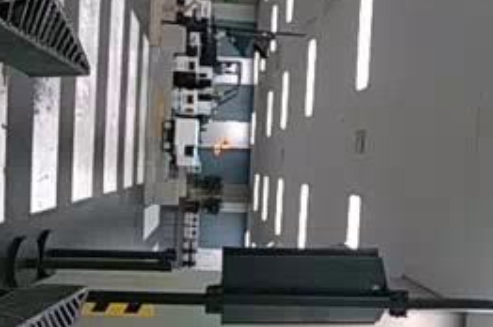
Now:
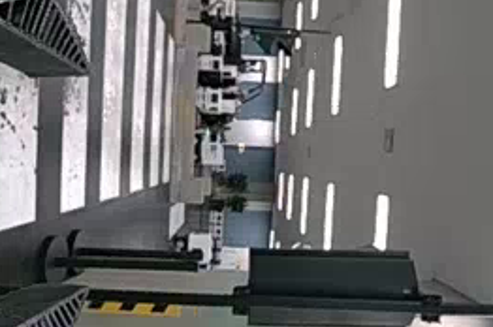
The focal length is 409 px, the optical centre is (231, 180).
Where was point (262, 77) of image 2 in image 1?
[238, 79]
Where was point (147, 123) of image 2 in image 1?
[121, 123]
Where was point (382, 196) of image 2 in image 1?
[354, 196]
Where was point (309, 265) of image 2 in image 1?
[281, 263]
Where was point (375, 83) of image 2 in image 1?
[347, 85]
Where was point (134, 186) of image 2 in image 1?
[108, 187]
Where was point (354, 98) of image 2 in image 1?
[327, 100]
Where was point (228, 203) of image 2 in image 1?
[203, 205]
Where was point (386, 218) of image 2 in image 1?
[358, 218]
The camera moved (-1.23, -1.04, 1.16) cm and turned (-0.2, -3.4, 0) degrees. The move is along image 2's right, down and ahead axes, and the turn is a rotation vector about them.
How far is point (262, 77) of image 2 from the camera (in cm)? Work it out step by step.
Match in image 1: (238, 79)
Lens distortion: small
With the camera's turn undone = (238, 79) rotated by (0.2, 3.4, 0) degrees = (262, 77)
Shift in x = 262 - 262 = 0 px, too small to triangulate
Depth ≈ 1143.8 cm
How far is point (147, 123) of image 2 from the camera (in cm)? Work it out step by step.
Match in image 1: (121, 123)
Lens distortion: small
With the camera's turn undone = (121, 123) rotated by (0.2, 3.4, 0) degrees = (147, 122)
Shift in y = 122 - 123 = -1 px, too small to triangulate
Depth ≈ 482.7 cm
